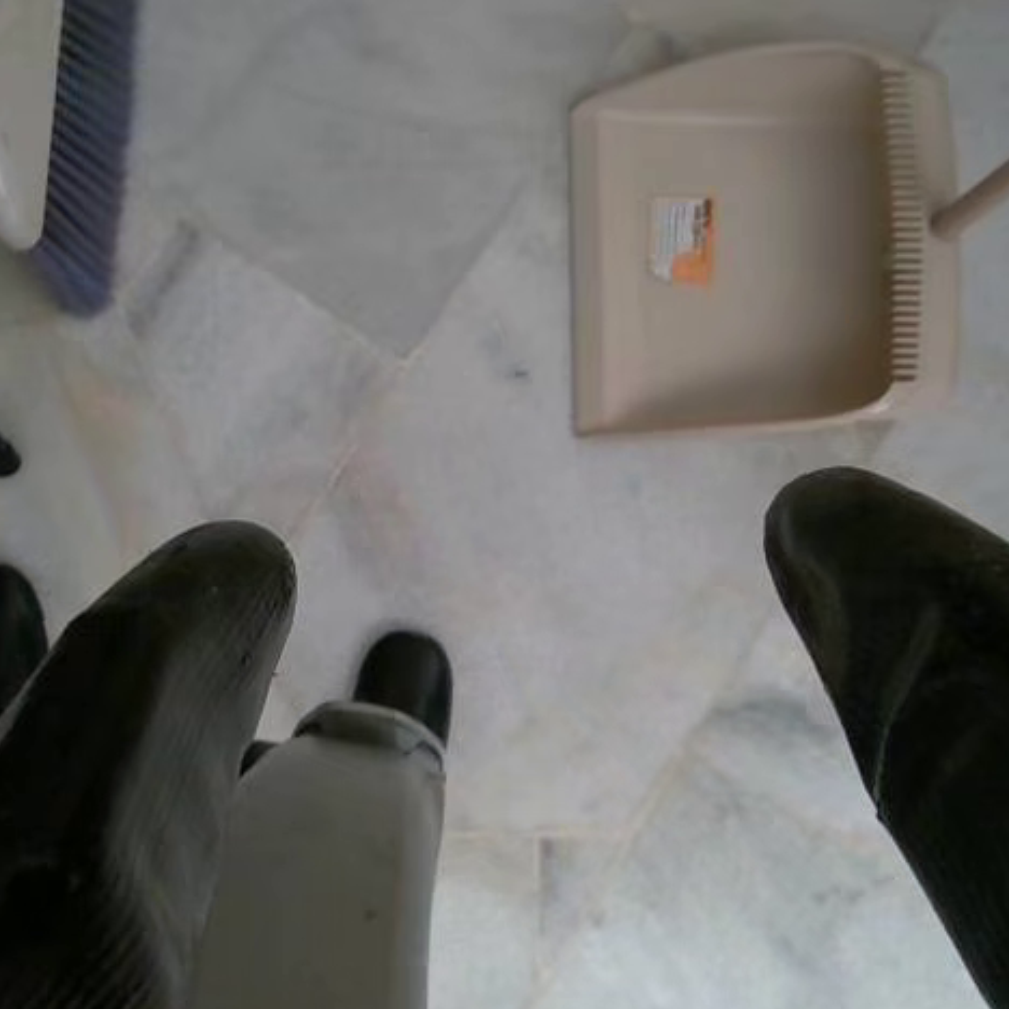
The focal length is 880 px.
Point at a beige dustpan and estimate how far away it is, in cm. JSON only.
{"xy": [768, 270], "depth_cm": 63.4}
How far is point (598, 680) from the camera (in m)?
0.660
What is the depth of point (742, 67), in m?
0.607
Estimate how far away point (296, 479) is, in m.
0.675
